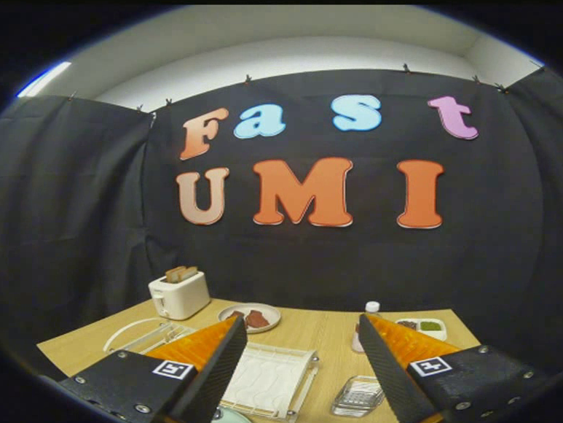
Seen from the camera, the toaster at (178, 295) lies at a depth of 653 mm.
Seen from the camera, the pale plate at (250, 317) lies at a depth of 683 mm.
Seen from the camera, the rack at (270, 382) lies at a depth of 379 mm.
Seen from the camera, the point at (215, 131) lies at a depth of 939 mm.
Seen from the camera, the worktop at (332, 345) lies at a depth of 535 mm.
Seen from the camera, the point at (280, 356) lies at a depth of 474 mm.
